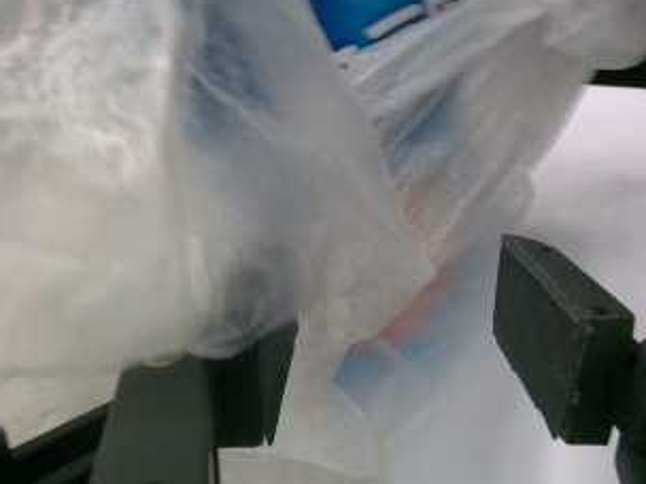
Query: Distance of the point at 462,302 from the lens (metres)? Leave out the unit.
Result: 0.259
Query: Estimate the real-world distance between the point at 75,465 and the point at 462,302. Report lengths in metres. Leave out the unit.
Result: 0.223
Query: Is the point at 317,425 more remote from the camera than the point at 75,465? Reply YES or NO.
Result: YES
